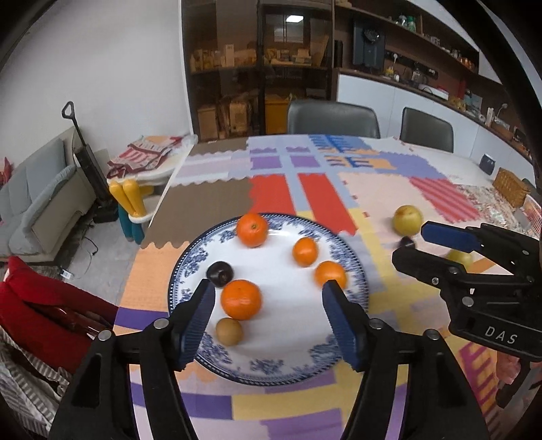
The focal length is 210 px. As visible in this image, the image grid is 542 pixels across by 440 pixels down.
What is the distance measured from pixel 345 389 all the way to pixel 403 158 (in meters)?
0.62

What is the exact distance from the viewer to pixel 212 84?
998mm

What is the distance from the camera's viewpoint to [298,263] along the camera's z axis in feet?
0.75

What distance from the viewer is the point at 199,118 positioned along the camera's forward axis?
3.607 ft

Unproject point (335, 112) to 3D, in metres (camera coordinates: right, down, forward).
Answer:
(0.231, -0.410, 0.615)

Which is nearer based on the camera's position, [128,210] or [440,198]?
[440,198]

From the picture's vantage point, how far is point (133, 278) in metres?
0.22

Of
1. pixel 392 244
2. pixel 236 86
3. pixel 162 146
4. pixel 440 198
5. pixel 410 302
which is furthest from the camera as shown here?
pixel 162 146

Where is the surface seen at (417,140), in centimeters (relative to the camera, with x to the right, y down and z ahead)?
(71.6, -42.9, 74.2)

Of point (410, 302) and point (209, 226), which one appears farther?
point (209, 226)

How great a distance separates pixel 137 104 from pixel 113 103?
0.738 ft

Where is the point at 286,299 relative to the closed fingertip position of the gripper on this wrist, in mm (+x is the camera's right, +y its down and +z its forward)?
(19, 38, 78)

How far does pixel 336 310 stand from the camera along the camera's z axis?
0.09m

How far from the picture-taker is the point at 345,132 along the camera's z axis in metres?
0.64

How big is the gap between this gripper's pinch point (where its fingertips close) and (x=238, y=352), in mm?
86

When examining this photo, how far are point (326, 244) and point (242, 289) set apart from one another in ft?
0.41

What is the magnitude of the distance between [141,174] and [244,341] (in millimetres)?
1113

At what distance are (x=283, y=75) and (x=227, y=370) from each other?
140.2 centimetres

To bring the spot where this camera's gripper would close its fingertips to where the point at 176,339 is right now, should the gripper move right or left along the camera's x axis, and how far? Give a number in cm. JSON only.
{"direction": "left", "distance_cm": 3.5}

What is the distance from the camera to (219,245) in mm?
259

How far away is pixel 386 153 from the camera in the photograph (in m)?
0.52

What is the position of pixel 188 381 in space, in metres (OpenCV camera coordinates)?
(-0.074, 0.140, 0.144)

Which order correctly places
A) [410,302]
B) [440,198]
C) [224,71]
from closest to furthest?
1. [410,302]
2. [440,198]
3. [224,71]

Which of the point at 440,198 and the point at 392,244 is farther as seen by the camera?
the point at 440,198

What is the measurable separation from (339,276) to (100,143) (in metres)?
1.98

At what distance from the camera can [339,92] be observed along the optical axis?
0.91m

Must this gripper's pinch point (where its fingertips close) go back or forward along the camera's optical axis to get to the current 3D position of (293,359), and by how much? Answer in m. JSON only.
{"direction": "forward", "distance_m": 0.026}
